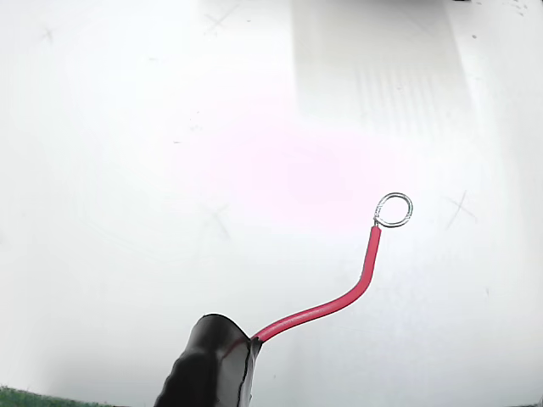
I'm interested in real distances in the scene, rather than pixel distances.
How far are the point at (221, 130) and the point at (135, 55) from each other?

0.073m.

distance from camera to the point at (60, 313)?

0.235m.

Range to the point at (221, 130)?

0.275m.

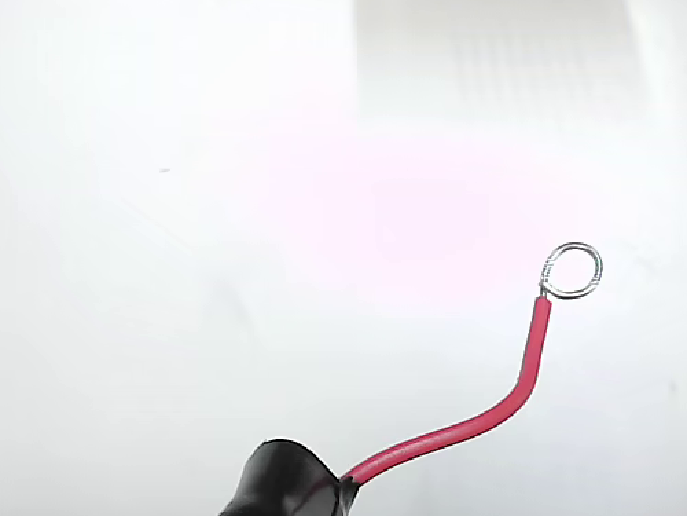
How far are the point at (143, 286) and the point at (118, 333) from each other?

0.015m.

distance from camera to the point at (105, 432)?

0.240m.

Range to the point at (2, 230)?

0.270m.

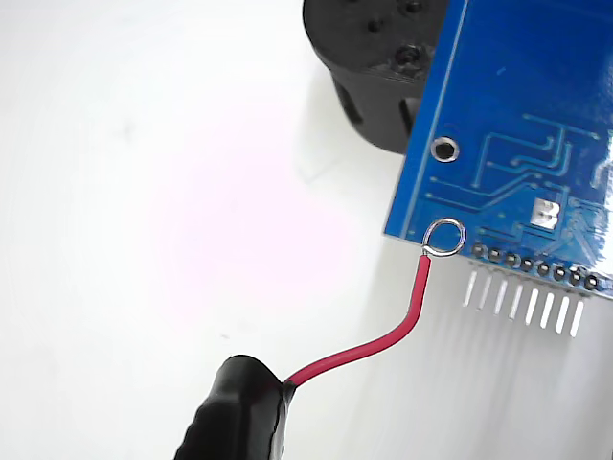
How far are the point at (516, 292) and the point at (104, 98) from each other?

0.241m.

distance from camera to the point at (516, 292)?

0.269m.

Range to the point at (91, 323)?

0.311m.

